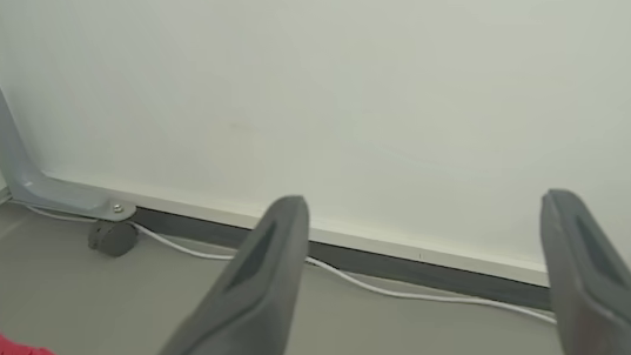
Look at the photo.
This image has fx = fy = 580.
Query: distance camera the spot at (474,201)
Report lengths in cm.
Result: The depth is 72.5cm.
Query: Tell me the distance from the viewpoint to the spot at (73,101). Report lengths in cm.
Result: Looks like 91.2cm.
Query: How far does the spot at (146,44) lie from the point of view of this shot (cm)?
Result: Approximately 80.0cm.
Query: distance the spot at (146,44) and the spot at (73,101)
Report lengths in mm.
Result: Approximately 184mm.
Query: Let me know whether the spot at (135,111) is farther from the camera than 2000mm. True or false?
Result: false
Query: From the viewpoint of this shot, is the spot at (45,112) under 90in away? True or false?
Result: true
